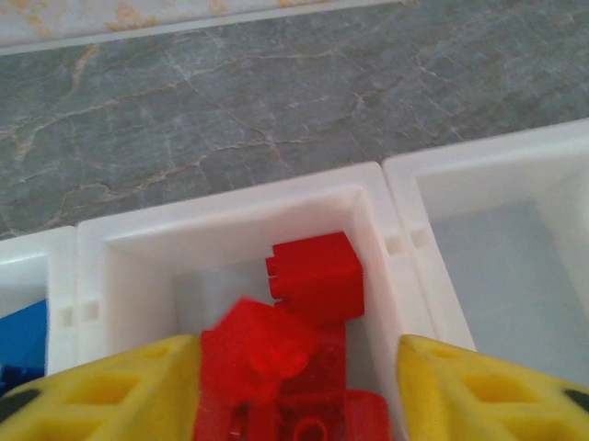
(1) Could you check if the red lego located at (x=316, y=271) is to the left or right of the white plastic tray located at (x=493, y=209) in this image?
[a] left
[b] right
Solution: a
(2) Do you think the red lego located at (x=316, y=271) is too wide for the gripper fingers if they open to 10 cm?
[a] Yes
[b] No
Solution: b
